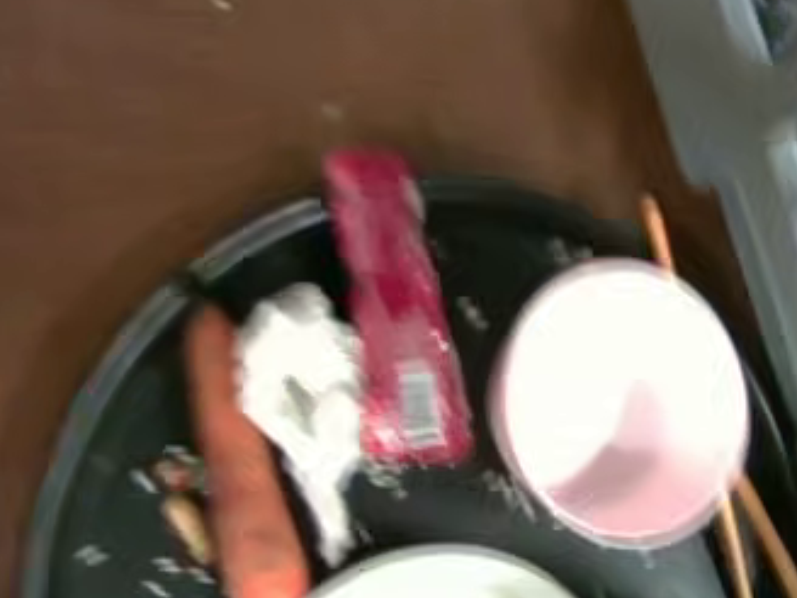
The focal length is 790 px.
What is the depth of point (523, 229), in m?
0.379
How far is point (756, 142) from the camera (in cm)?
38.7
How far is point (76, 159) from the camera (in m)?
0.318
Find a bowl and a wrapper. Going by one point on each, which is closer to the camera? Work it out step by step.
Bowl: pixel (618, 402), depth ≈ 39.2 cm
Wrapper: pixel (387, 307), depth ≈ 33.0 cm
Compare the depths: 33.0 < 39.2
Answer: wrapper
